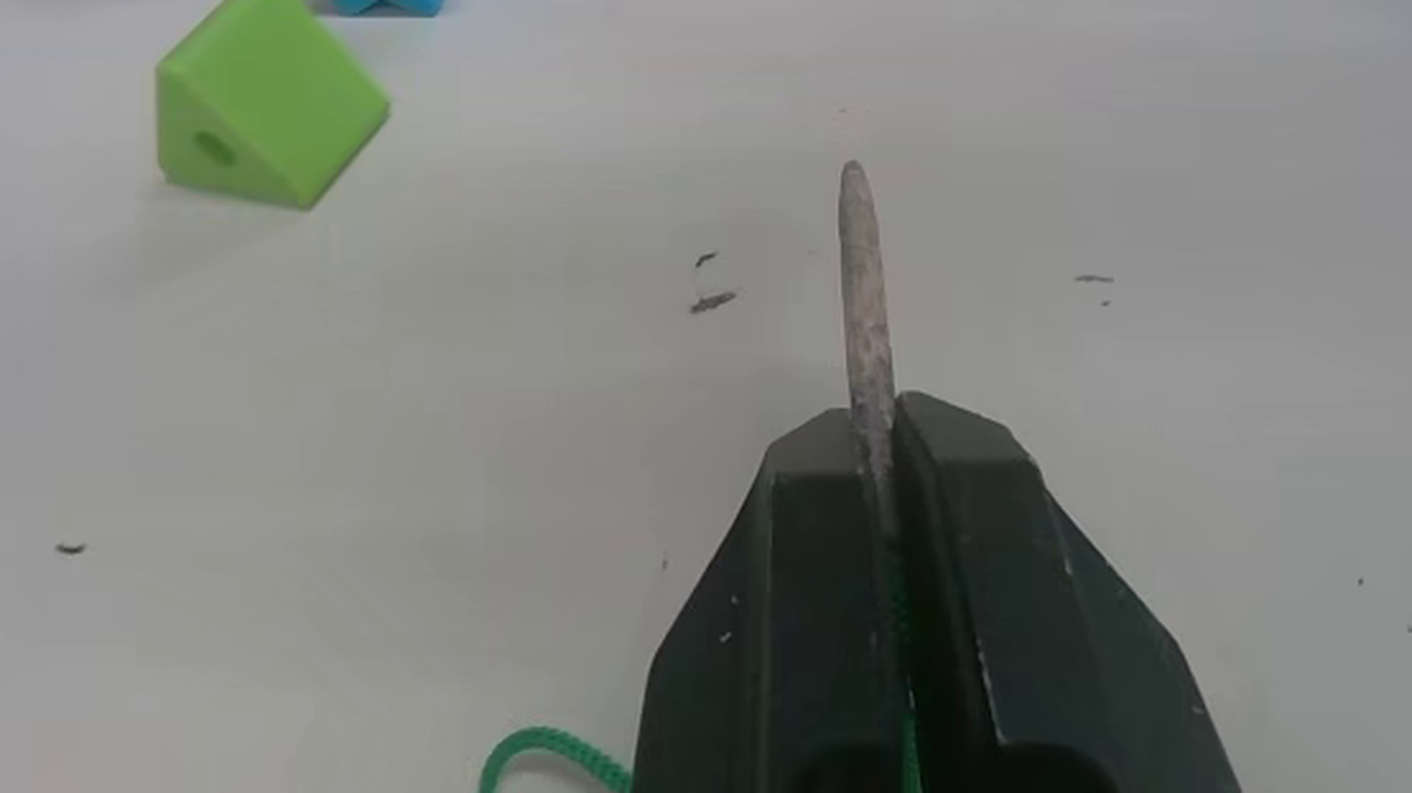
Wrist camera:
Operator: Tell me: right or left, which way does the light green wedge-shaped block located at (268,105) have to move to be centred across the width of the photo?
Robot: Right.
Operator: Based on the image, is the light green wedge-shaped block located at (268,105) more than 3 inches across? True or false?
Robot: False.
